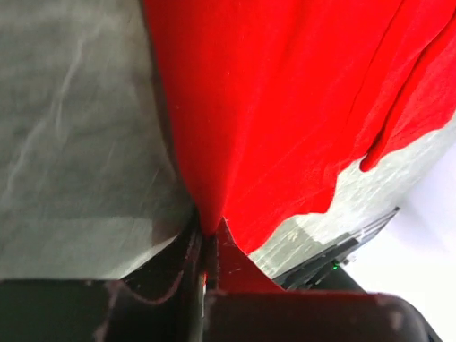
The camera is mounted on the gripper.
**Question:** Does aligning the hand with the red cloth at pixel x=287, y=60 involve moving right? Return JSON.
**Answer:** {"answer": true}

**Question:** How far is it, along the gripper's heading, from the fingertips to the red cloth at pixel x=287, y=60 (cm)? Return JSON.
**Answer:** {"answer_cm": 2.1}

